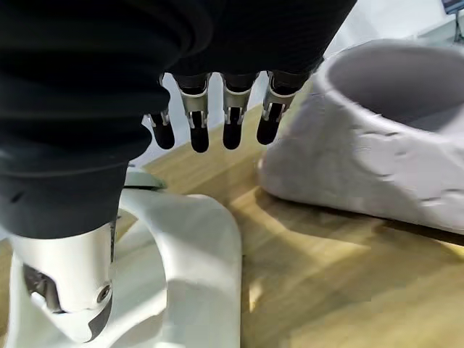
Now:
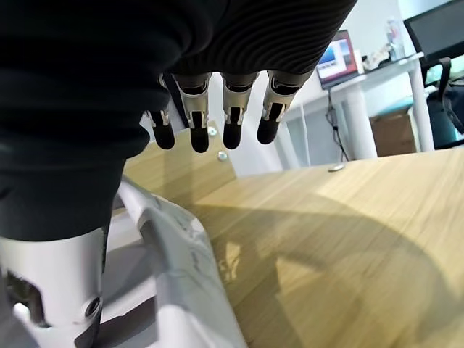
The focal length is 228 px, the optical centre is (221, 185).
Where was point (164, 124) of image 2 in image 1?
on the gripper
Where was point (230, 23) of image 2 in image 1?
on the gripper
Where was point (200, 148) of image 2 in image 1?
on the gripper
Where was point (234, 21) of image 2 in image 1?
on the gripper
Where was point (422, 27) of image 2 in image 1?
out of view
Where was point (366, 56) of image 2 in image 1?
out of view
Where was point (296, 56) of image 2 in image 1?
on the gripper
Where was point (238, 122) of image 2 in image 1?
on the gripper
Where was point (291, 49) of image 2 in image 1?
on the gripper
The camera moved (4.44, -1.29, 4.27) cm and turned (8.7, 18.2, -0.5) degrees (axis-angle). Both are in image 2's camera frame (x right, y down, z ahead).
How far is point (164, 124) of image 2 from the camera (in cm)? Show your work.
Same point in image 1: it moves with the camera, so can't triangulate
Estimated depth ≈ 15.1 cm
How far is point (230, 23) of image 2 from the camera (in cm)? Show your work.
Same point in image 1: it moves with the camera, so can't triangulate
Estimated depth ≈ 6.4 cm
